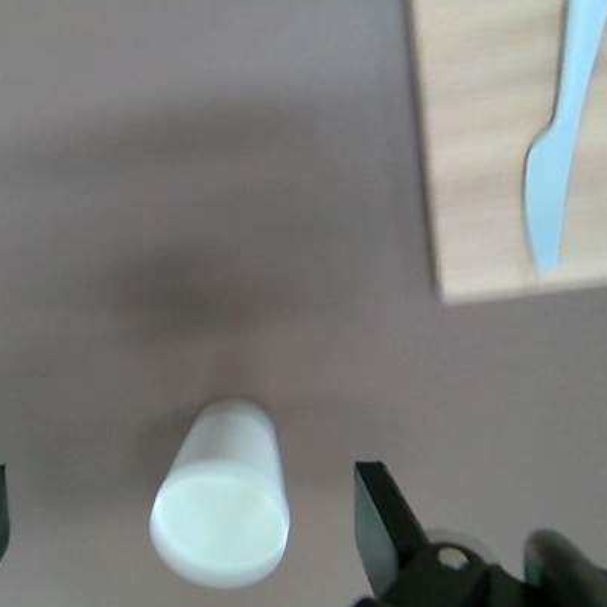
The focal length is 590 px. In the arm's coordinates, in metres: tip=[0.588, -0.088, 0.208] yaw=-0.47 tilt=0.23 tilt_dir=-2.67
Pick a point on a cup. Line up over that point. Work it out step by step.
Cup: at (241, 528)
Spot straight below the gripper: (244, 254)
Gap right in the image ≈ 0.005 m
Gap up in the image ≈ -0.134 m
Image right, in the arm's axes = (cos(yaw), sin(yaw)) = (cos(-0.47), sin(-0.47)) = (0.892, -0.453)
Image up, in the arm's axes = (-sin(yaw), cos(yaw)) = (0.453, 0.892)
Move = gap right · image right + gap up · image up = 0.005 · (0.892, -0.453) + (-0.134) · (0.453, 0.892) = (-0.056, -0.122) m
Goal = tip + move = (0.588, -0.088) + (-0.056, -0.122) = (0.532, -0.210) m
Distance to move = √((-0.056)² + (-0.122)²) = 0.134 m
Lined up to begin with (within 0.02 m)? 0.134 ≥ 0.02, so no
